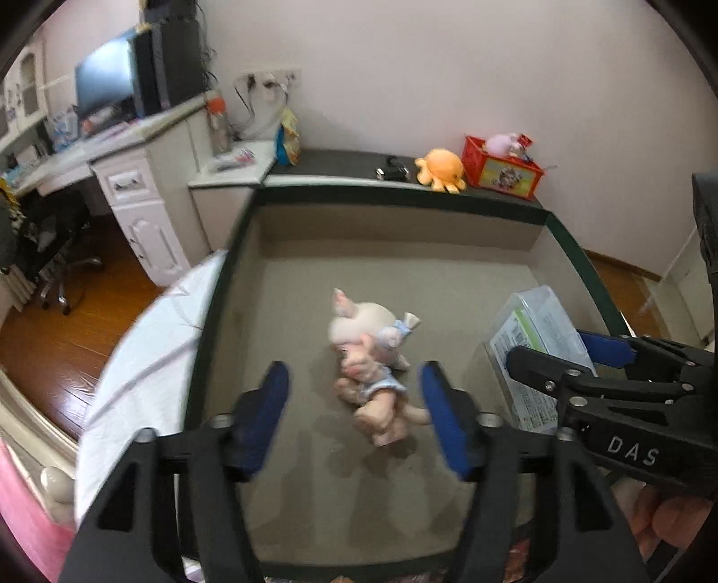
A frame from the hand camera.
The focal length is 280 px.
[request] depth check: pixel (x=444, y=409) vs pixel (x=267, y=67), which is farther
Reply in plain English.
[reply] Of the two, pixel (x=444, y=409) and pixel (x=267, y=67), the farther is pixel (x=267, y=67).
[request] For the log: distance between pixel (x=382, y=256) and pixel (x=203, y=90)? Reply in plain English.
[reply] The actual distance between pixel (x=382, y=256) and pixel (x=203, y=90) is close to 46.0 in.
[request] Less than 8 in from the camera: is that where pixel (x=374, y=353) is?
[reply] yes
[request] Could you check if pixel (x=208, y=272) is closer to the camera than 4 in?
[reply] no
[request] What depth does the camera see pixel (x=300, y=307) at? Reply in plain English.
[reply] Measured from the camera, pixel (x=300, y=307) is 7.5 in away.
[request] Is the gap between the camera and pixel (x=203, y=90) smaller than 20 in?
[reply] no
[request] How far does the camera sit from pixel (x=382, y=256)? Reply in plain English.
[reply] Along the camera's viewing axis, pixel (x=382, y=256) is 8.9 in out.
